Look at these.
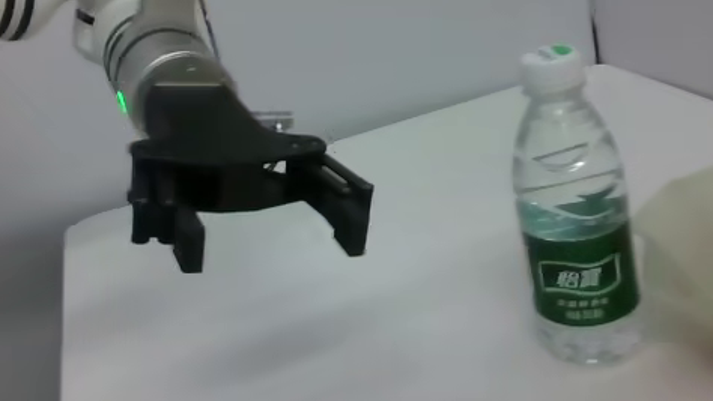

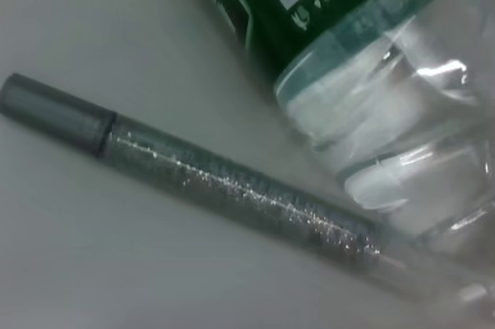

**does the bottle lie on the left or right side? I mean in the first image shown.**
Right.

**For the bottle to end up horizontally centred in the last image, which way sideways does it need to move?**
Left.

